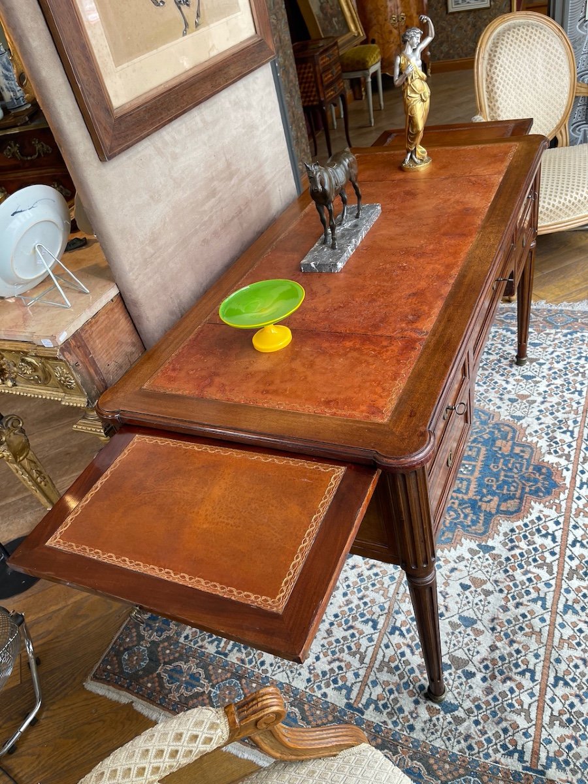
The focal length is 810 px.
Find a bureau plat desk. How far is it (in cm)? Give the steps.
Pixel: (308, 414)
Opposite edges: (136, 602), (543, 140)
Size in pixels = √((543 − 136)² + (602 − 140)²) = 616 px
Real size ≈ 129.5 cm
Distance from the camera = focal length × real size ÷ size in pixels = 810 × 129.5 ÷ 616 = 170.3 cm
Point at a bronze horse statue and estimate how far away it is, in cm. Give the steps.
Pixel: (333, 188)
Opposite edges: (325, 244), (337, 152)
Size in pixels = √((337 − 325)² + (244 − 152)²) = 93 px
Real size ≈ 22.8 cm
Distance from the camera = focal length × real size ÷ size in pixels = 810 × 22.8 ÷ 93 = 198.6 cm
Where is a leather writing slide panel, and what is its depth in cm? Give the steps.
Pixel: (205, 530)
Opposite edges: (39, 528), (353, 537)
Size in pixels = √((353 − 39)² + (537 − 528)²) = 314 px
Real size ≈ 59.7 cm
Distance from the camera = focal length × real size ÷ size in pixels = 810 × 59.7 ÷ 314 = 154.0 cm
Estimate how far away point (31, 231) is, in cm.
187.3
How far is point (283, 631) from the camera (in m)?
1.356
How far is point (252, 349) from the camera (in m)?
1.880
